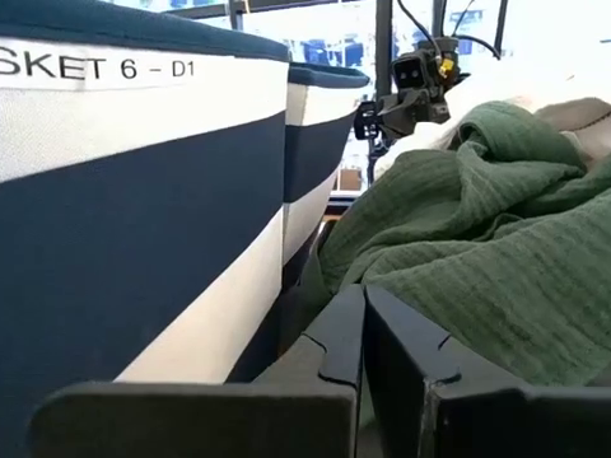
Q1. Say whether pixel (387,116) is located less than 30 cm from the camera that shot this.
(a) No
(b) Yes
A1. a

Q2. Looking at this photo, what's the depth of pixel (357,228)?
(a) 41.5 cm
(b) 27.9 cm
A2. b

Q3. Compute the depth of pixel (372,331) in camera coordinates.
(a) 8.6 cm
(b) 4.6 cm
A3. a

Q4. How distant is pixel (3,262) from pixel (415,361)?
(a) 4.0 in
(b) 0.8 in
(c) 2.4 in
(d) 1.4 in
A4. a

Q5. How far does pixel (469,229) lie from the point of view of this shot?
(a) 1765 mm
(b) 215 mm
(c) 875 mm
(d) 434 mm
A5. b

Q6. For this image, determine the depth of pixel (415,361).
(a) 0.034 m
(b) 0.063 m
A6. b

